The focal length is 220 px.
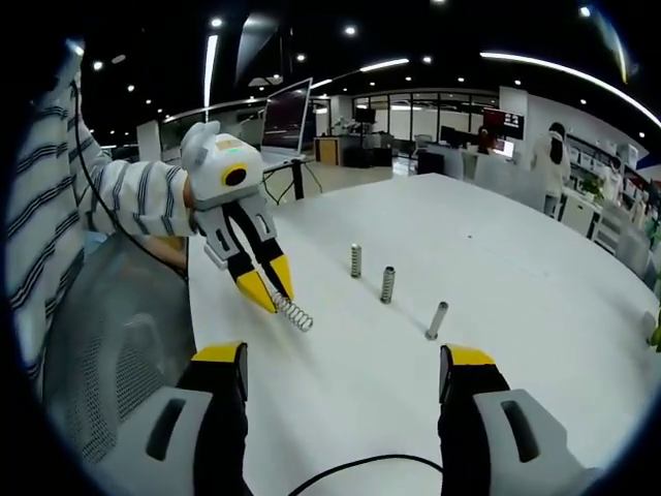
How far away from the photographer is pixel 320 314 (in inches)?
11.50

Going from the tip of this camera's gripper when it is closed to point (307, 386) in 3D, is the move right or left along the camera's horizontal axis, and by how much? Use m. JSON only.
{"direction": "left", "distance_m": 0.039}

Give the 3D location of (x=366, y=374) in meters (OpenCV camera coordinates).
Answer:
(0.029, 0.135, 0.212)

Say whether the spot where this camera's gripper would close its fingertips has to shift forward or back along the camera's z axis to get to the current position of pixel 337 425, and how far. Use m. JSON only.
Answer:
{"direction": "forward", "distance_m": 0.037}

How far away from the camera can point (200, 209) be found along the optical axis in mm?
186

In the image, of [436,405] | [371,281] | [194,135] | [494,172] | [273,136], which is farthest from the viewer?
[494,172]

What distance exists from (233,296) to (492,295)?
431 mm

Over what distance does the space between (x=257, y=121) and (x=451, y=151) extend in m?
5.171

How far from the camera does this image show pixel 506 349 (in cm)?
20.7

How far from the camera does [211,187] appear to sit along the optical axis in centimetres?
17.2

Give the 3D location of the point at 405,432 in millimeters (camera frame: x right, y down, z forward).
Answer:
(63, 174, 149)

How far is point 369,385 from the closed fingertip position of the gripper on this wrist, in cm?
11.4

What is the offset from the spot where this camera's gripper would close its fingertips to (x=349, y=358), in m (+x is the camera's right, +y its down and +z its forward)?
(0.008, 0.061, 0.107)

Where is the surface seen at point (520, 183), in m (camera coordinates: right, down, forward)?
(0.954, -0.361, 0.818)

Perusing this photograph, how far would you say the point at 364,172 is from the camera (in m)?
4.324

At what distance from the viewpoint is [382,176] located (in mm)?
3965

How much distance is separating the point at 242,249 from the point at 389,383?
0.211 m

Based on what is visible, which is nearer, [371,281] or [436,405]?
[436,405]

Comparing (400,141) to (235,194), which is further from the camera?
(400,141)

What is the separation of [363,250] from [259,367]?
288mm

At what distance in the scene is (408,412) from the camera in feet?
0.551

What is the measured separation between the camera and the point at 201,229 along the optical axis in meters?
0.189

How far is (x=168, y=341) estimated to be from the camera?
221 millimetres

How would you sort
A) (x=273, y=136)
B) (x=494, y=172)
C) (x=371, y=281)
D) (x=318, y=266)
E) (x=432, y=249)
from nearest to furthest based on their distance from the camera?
(x=371, y=281) < (x=318, y=266) < (x=432, y=249) < (x=273, y=136) < (x=494, y=172)

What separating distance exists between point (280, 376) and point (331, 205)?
20.54 inches

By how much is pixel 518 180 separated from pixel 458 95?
17.354 feet

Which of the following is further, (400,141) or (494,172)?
(400,141)
